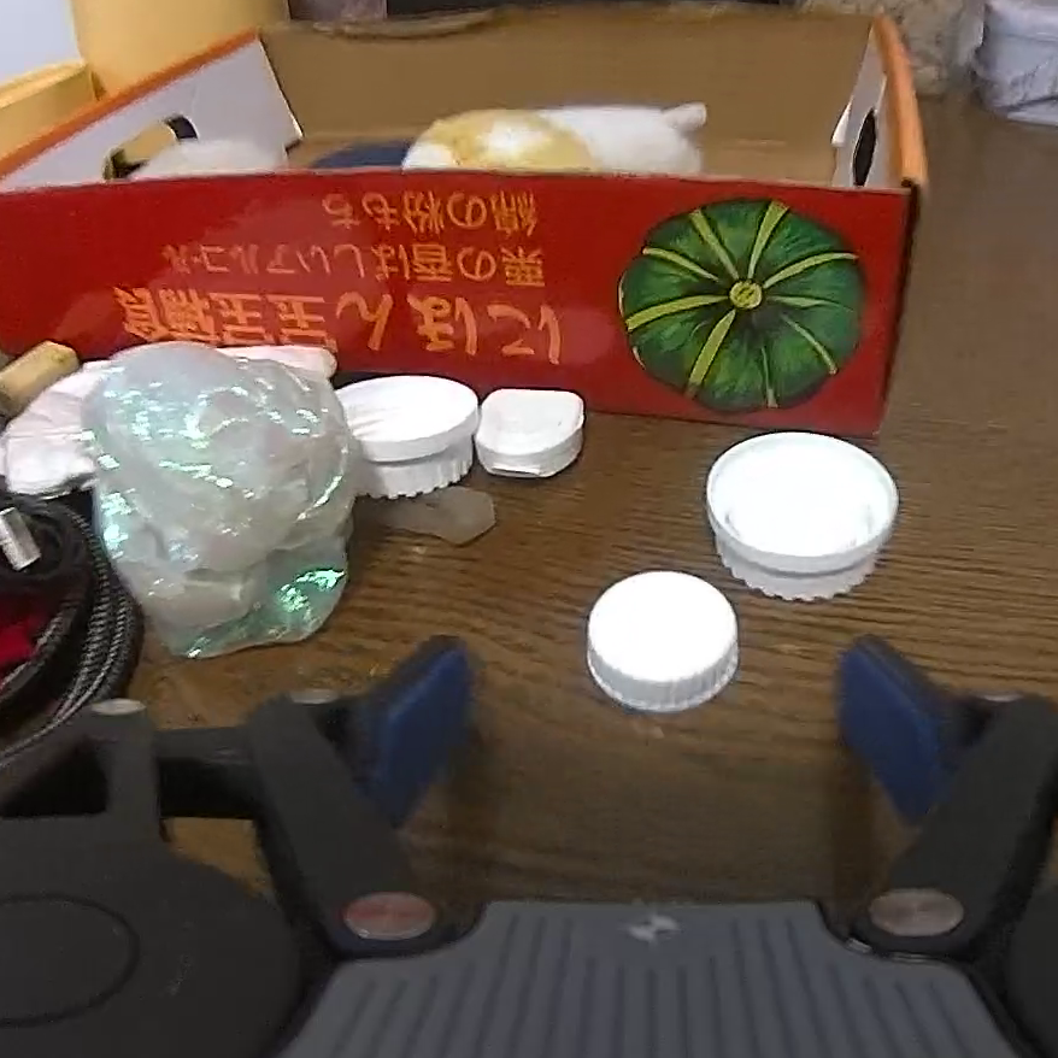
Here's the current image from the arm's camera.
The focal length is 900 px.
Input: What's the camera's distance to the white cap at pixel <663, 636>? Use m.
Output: The white cap at pixel <663, 636> sits about 0.171 m away.
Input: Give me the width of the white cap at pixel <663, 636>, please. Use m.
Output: roughly 0.029 m
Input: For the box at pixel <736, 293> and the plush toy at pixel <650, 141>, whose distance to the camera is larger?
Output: The plush toy sits farther back.
